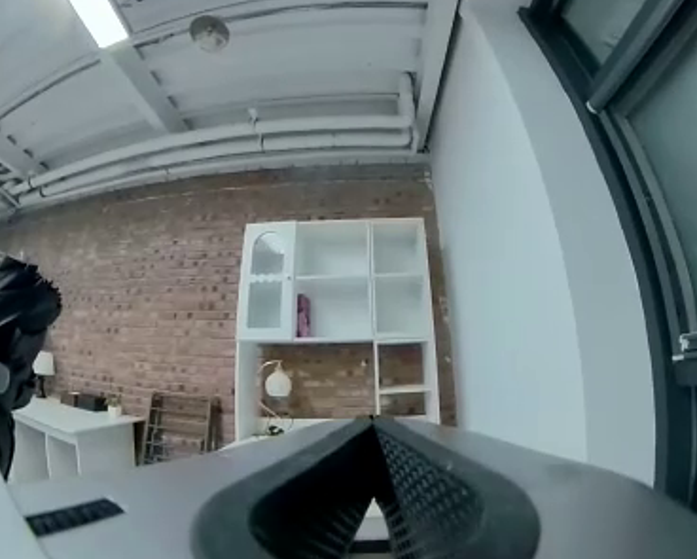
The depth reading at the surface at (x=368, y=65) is 1.66m.
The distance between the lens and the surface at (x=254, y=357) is 1.65m.
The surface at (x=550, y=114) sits 0.72m from the camera.
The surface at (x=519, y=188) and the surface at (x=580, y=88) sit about 0.49m from each other.
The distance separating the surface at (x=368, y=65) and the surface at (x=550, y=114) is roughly 1.40m.
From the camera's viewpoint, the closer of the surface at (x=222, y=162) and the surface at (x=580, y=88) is the surface at (x=580, y=88).
